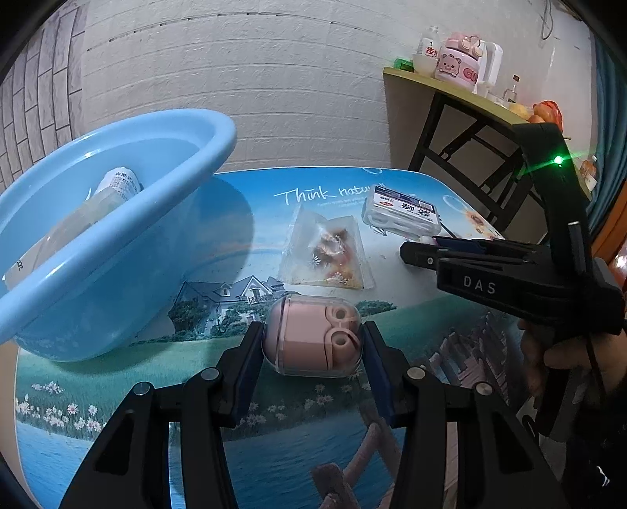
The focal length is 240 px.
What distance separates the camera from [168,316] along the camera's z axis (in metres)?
0.134

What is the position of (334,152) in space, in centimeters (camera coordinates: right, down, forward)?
(7.3, -37.9, 74.6)

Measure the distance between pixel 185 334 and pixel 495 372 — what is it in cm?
22.2

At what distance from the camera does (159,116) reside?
0.543 ft

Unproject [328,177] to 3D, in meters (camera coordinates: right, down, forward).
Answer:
(0.020, -0.114, 0.298)

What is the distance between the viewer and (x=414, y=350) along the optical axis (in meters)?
0.143

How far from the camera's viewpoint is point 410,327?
6.12 inches

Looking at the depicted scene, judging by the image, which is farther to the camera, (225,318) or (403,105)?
(403,105)

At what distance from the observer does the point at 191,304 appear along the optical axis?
14.4cm

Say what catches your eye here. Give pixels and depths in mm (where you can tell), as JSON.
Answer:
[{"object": "pink kettle", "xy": [462, 66]}, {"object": "yellow-topped side table", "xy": [451, 90], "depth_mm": 369}, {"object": "pink capsule-shaped case", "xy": [305, 340], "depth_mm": 102}, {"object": "blue basin", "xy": [188, 164], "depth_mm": 75}, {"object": "white tube", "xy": [118, 184], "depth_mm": 153}]

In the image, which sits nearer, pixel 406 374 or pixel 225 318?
pixel 406 374

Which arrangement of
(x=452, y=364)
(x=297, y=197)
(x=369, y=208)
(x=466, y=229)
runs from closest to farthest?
(x=452, y=364) < (x=369, y=208) < (x=297, y=197) < (x=466, y=229)

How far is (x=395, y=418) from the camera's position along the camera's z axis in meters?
0.062

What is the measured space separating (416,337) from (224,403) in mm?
131

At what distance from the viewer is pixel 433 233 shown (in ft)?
0.712

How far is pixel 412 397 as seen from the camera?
0.223ft

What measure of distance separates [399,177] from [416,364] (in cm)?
30.4

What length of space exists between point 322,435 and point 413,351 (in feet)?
0.261
